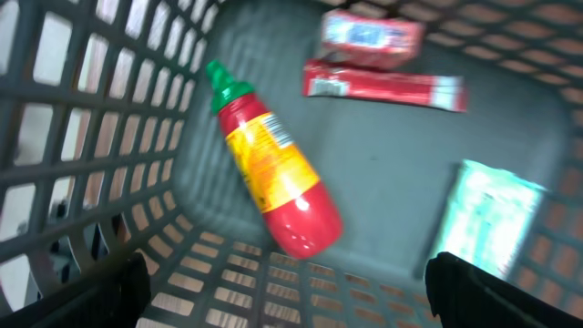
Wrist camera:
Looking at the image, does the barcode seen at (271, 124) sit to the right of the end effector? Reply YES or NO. NO.
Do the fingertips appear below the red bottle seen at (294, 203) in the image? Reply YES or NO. YES.
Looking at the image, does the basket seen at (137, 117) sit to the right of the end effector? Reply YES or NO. NO.
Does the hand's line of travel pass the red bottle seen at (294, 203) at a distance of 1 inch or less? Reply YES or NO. NO.
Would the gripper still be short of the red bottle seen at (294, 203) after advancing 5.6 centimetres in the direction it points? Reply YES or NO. YES.
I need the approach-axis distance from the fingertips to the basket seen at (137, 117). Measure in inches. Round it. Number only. 5
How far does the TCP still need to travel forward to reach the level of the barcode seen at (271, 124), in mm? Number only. 162
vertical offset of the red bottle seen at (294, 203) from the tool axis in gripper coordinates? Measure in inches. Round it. 2 down
